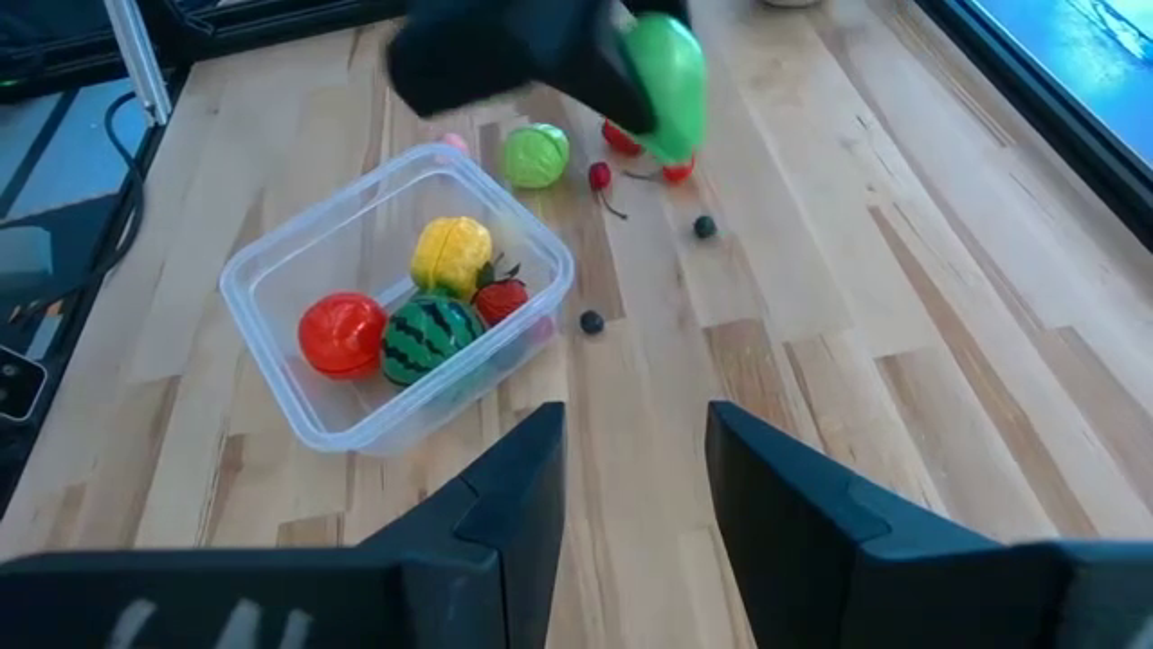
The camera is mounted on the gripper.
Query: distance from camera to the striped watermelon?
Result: 0.335 meters
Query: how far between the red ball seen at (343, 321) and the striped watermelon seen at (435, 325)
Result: 0.057 meters
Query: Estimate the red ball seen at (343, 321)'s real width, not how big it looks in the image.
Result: 0.049 meters
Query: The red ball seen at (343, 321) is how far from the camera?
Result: 0.343 meters
